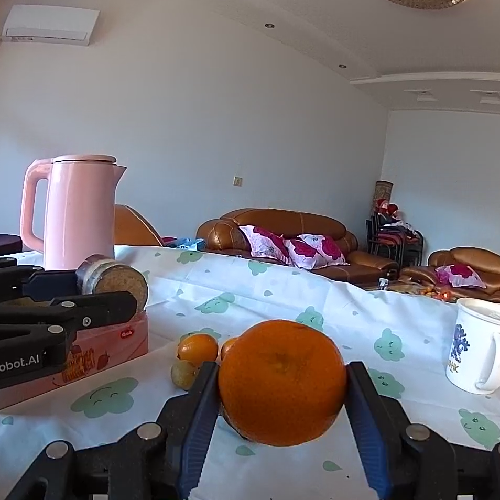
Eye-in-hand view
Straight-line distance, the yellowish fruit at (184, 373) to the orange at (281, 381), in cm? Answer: 19.4
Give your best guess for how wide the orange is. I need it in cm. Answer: 4.3
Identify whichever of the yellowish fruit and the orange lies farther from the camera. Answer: yellowish fruit
